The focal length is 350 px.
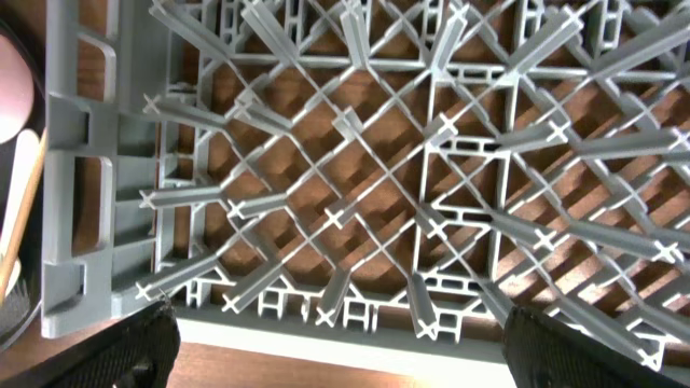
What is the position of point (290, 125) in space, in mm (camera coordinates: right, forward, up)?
(-37, 255, 49)

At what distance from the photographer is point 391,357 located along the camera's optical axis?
24.9 cm

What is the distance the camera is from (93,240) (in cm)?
30.2

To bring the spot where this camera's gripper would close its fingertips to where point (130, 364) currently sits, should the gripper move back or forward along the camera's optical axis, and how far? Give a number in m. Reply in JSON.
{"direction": "back", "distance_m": 0.020}

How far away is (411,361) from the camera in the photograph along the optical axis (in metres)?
0.248

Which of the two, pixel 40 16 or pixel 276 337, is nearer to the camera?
pixel 276 337

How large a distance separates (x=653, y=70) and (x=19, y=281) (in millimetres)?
513

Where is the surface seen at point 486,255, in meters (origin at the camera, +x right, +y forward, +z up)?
(0.107, 0.257, -0.046)

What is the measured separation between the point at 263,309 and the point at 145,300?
9.0 centimetres

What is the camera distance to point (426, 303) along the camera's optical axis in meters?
0.207

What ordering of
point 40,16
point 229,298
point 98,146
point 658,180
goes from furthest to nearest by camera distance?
point 40,16 → point 658,180 → point 98,146 → point 229,298

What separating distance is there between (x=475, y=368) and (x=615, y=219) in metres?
0.145

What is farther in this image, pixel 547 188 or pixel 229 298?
pixel 547 188

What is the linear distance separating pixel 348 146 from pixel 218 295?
16.3cm

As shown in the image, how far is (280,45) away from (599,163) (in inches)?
9.06

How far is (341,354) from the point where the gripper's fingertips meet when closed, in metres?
0.178

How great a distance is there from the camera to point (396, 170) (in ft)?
0.868

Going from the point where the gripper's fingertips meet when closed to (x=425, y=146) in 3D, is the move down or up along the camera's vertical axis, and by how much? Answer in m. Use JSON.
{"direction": "up", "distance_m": 0.069}

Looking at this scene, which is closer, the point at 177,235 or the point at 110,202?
the point at 110,202

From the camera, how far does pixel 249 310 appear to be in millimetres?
277

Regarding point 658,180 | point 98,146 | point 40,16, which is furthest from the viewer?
point 40,16

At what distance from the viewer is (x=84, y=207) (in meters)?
0.300

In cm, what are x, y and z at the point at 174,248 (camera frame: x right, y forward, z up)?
(-14.2, 29.5, -4.7)

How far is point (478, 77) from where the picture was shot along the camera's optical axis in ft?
0.814

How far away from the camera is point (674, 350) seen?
0.819ft

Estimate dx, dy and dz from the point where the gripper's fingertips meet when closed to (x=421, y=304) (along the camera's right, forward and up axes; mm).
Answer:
(46, 110, -30)

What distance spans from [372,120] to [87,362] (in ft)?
0.721
